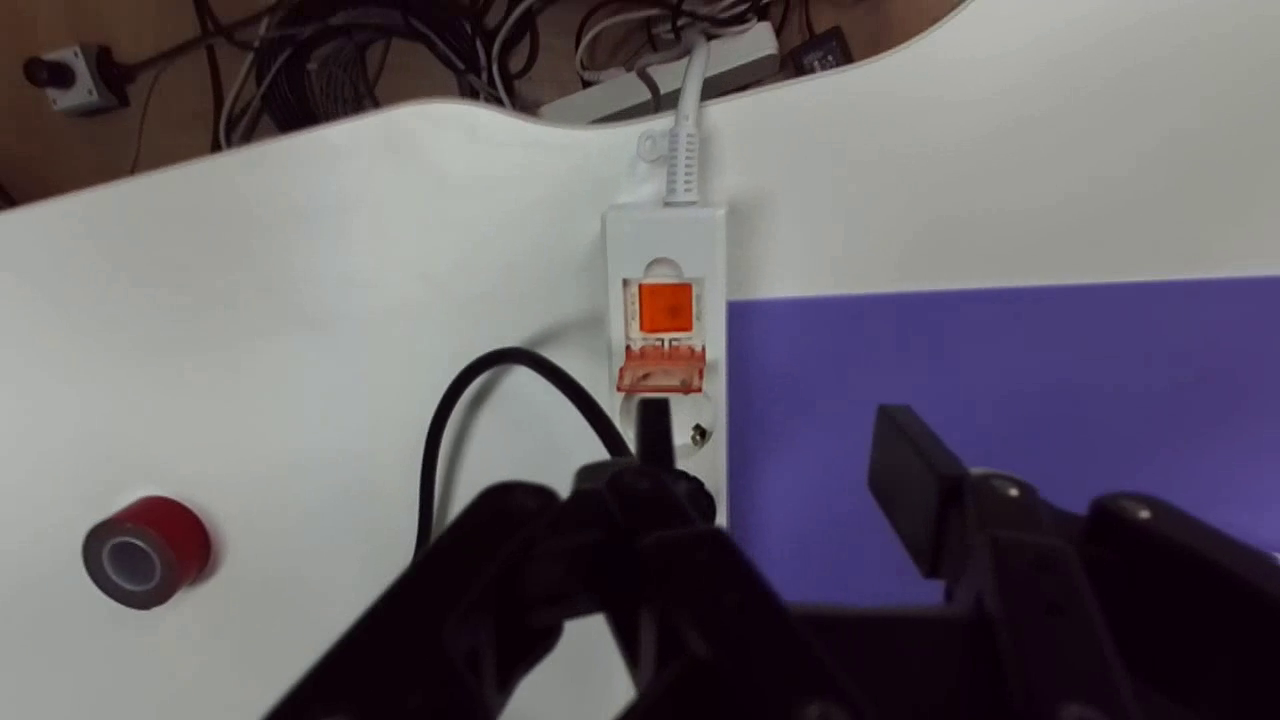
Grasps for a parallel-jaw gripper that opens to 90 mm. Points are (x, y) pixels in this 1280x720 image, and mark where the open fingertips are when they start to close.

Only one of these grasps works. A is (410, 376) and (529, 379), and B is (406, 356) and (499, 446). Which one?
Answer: B

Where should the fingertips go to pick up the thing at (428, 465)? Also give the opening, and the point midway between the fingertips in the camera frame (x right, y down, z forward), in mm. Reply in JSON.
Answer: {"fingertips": [[441, 352], [486, 414]], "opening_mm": 35, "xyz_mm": [-83, 9, 340]}

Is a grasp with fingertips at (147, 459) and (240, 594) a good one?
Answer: No

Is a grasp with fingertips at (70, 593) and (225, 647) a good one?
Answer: No

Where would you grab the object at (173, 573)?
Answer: [[106, 491], [203, 598]]

